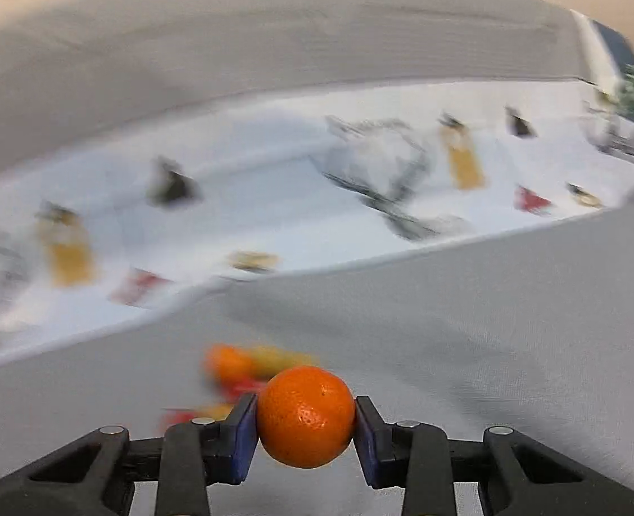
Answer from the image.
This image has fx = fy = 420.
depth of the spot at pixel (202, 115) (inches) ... 20.3
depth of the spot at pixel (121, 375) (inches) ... 13.2
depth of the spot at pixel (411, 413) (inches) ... 10.5
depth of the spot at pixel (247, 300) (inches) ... 16.4
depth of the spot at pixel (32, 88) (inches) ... 17.2
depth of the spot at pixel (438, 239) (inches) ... 21.1
